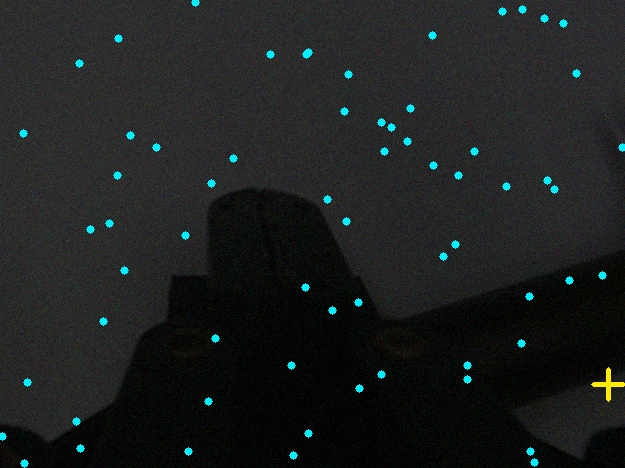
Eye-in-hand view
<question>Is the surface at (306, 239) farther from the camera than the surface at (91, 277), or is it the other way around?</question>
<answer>The surface at (91, 277)</answer>
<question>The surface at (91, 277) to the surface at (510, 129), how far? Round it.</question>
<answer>~9 centimeters</answer>
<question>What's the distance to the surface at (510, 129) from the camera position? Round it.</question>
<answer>~13 centimeters</answer>
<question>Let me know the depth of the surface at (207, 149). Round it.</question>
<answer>~13 centimeters</answer>
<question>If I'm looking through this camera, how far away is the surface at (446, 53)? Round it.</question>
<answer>~14 centimeters</answer>
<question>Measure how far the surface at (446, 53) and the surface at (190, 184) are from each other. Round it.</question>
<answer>~6 centimeters</answer>
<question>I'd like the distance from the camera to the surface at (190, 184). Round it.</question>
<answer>~12 centimeters</answer>
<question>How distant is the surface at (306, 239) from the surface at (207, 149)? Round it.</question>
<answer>~5 centimeters</answer>
